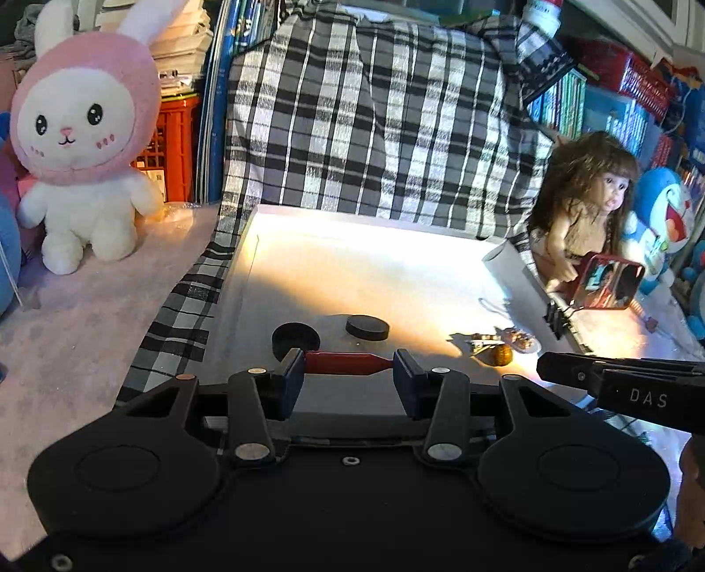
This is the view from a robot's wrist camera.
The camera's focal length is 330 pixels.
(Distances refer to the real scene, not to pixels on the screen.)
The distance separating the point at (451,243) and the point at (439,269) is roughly 4 cm.
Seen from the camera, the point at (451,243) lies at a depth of 37 cm.
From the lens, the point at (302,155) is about 33 cm away.
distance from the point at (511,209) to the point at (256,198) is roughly 32 cm
